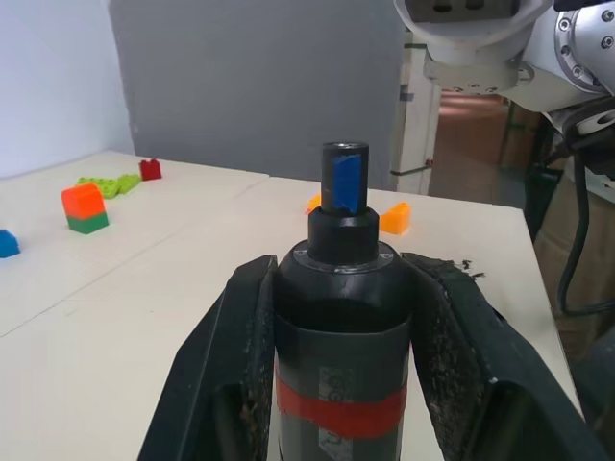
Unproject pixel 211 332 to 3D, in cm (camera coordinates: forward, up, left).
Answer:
(6.8, -1.8, 1.7)

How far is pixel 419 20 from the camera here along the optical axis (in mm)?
142

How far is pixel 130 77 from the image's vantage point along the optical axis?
2.558 feet

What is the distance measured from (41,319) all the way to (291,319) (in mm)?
308

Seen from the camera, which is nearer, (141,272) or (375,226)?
(375,226)

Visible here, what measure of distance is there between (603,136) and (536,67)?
62mm

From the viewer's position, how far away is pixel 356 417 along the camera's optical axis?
8.5 cm

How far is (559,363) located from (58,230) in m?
0.517

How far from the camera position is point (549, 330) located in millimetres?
289

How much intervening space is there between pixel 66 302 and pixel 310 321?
322 millimetres

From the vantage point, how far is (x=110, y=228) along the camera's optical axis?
1.490 ft

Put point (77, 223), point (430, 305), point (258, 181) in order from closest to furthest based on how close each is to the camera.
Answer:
point (430, 305), point (77, 223), point (258, 181)

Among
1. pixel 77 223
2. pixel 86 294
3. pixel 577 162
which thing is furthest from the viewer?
pixel 77 223

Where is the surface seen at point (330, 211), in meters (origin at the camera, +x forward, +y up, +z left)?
(0.082, 0.005, -0.005)

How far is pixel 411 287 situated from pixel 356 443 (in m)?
0.039

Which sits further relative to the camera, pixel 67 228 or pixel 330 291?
pixel 67 228

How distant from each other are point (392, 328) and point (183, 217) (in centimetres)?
43.8

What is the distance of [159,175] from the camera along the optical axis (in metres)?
0.626

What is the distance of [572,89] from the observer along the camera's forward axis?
19.7 cm

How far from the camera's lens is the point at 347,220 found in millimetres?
81

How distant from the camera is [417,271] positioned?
86 millimetres

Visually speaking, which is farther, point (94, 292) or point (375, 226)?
point (94, 292)

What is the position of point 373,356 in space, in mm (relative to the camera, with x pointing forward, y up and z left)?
(80, -26, -14)
